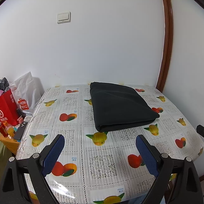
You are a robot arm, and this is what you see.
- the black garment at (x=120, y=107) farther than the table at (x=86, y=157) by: 5.0 inches
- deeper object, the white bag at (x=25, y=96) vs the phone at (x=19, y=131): The white bag
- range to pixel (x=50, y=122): 14.8 inches
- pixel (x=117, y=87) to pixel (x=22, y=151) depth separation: 12.4 inches
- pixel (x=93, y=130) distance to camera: 14.3 inches
